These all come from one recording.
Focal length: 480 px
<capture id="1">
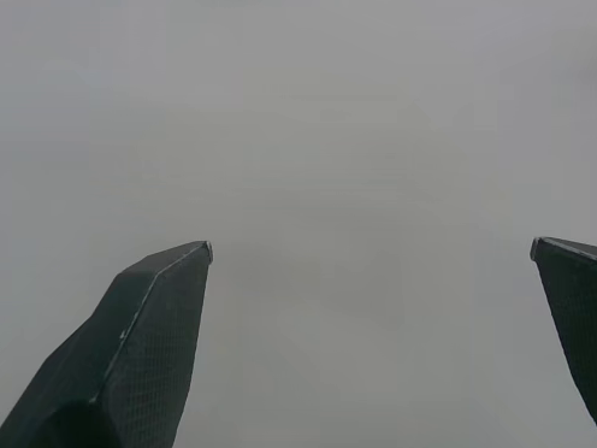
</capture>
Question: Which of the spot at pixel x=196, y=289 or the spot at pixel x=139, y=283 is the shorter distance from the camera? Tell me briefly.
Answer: Pretty sure it's the spot at pixel x=139, y=283.

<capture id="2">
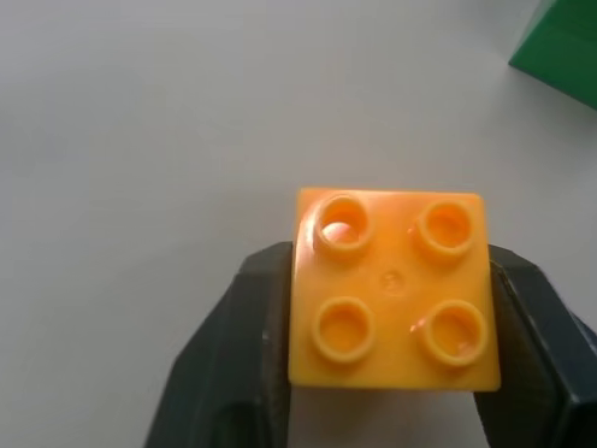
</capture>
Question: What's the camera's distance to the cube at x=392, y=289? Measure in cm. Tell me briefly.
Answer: 8 centimeters or so.

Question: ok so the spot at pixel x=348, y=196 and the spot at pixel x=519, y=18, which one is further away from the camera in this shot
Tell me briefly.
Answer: My answer is the spot at pixel x=519, y=18.

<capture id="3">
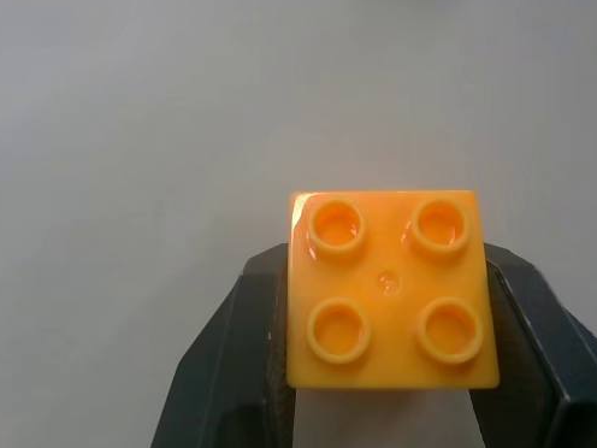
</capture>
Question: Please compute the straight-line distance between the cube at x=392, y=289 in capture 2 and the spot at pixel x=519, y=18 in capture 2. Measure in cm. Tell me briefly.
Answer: Best guess: 10 centimeters.

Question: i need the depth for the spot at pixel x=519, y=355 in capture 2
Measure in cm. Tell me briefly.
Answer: The spot at pixel x=519, y=355 in capture 2 sits about 7 centimeters away.

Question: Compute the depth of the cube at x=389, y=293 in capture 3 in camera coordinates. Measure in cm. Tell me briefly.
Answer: Around 8 centimeters.

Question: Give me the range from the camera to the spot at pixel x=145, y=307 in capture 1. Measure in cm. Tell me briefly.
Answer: Roughly 7 centimeters from the viewpoint.

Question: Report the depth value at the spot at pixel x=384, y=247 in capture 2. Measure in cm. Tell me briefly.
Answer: 8 centimeters or so.

